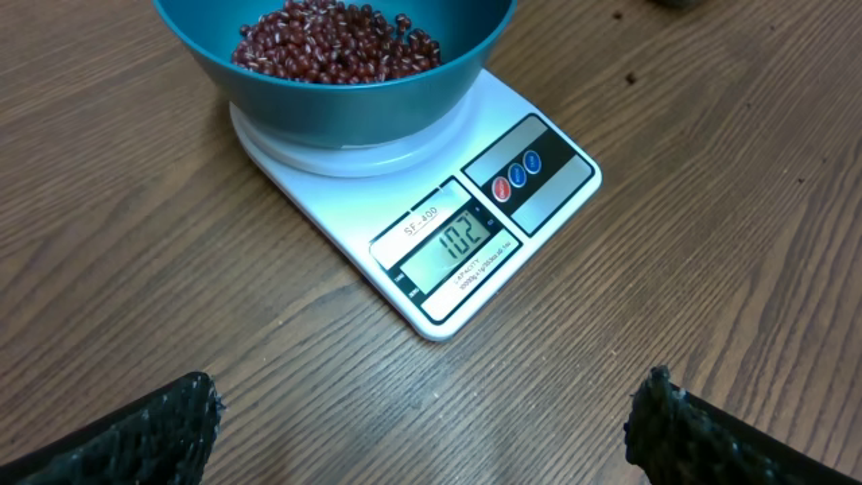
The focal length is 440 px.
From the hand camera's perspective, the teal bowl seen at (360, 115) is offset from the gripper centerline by 0.040 meters up.
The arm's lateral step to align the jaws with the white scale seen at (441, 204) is 0.005 meters right.
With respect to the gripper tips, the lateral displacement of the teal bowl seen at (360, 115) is 0.030 meters left.
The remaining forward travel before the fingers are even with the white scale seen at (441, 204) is 0.155 meters.
